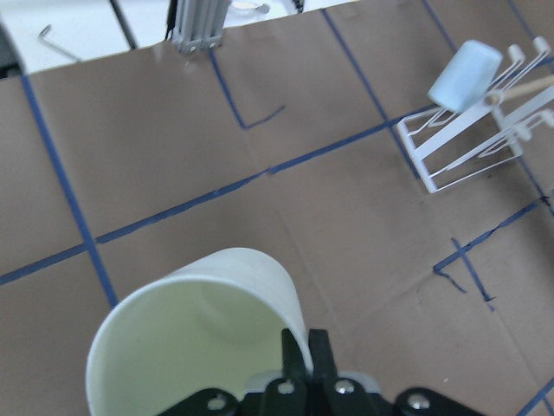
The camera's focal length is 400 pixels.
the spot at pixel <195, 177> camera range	21.4 in
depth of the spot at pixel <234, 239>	21.0 in
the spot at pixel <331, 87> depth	26.2 in
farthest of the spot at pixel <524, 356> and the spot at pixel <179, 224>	the spot at pixel <524, 356>
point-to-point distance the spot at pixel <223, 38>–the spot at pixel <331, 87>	7.4 in
